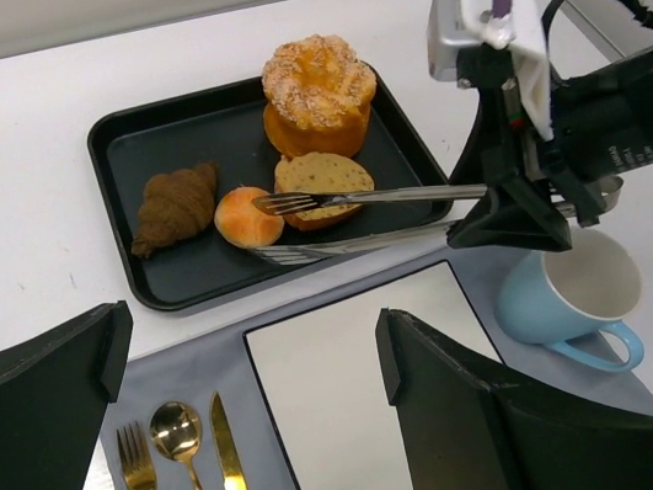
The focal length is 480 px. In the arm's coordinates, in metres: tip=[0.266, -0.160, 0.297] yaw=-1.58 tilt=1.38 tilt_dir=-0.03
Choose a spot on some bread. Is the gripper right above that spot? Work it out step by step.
Bread: at (244, 225)
Going straight down, the gripper lands at: (235, 446)
Error right in the image ≈ 0.000 m
Error up in the image ≈ 0.190 m
Image right, in the arm's axes = (cos(yaw), sin(yaw)) = (cos(-1.58), sin(-1.58)) = (-0.009, -1.000)
Image up, in the arm's axes = (-sin(yaw), cos(yaw)) = (1.000, -0.009)
Move = error right × image right + error up × image up = 0.000 × (-0.009, -1.000) + 0.190 × (1.000, -0.009) = (0.190, -0.002) m
Goal = tip + move = (0.266, -0.160) + (0.190, -0.002) = (0.456, -0.162) m
Distance to move = √(0.190² + (-0.002)²) = 0.190 m
Lined up (within 0.02 m)? 0.190 ≥ 0.02, so no
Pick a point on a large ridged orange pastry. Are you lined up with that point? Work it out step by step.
Large ridged orange pastry: at (317, 86)
Going straight down, the gripper lands at: (235, 446)
Error right in the image ≈ 0.071 m
Error up in the image ≈ 0.341 m
Image right, in the arm's axes = (cos(yaw), sin(yaw)) = (cos(-1.58), sin(-1.58)) = (-0.009, -1.000)
Image up, in the arm's axes = (-sin(yaw), cos(yaw)) = (1.000, -0.009)
Move = error right × image right + error up × image up = 0.071 × (-0.009, -1.000) + 0.341 × (1.000, -0.009) = (0.340, -0.074) m
Goal = tip + move = (0.266, -0.160) + (0.340, -0.074) = (0.606, -0.234) m
Distance to move = √(0.340² + (-0.074)²) = 0.348 m
Lined up (within 0.02 m)? 0.348 ≥ 0.02, so no
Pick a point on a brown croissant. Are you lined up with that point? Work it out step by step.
Brown croissant: at (176, 211)
Going straight down, the gripper lands at: (235, 446)
Error right in the image ≈ -0.063 m
Error up in the image ≈ 0.199 m
Image right, in the arm's axes = (cos(yaw), sin(yaw)) = (cos(-1.58), sin(-1.58)) = (-0.009, -1.000)
Image up, in the arm's axes = (-sin(yaw), cos(yaw)) = (1.000, -0.009)
Move = error right × image right + error up × image up = -0.063 × (-0.009, -1.000) + 0.199 × (1.000, -0.009) = (0.200, 0.061) m
Goal = tip + move = (0.266, -0.160) + (0.200, 0.061) = (0.466, -0.099) m
Distance to move = √(0.200² + 0.061²) = 0.209 m
Lined up (within 0.02 m)? 0.209 ≥ 0.02, so no
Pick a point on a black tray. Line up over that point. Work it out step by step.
Black tray: at (176, 133)
Going straight down, the gripper lands at: (235, 446)
Error right in the image ≈ -0.078 m
Error up in the image ≈ 0.325 m
Image right, in the arm's axes = (cos(yaw), sin(yaw)) = (cos(-1.58), sin(-1.58)) = (-0.009, -1.000)
Image up, in the arm's axes = (-sin(yaw), cos(yaw)) = (1.000, -0.009)
Move = error right × image right + error up × image up = -0.078 × (-0.009, -1.000) + 0.325 × (1.000, -0.009) = (0.326, 0.075) m
Goal = tip + move = (0.266, -0.160) + (0.326, 0.075) = (0.592, -0.085) m
Distance to move = √(0.326² + 0.075²) = 0.335 m
Lined up before the move (within 0.02 m)? 0.335 ≥ 0.02, so no
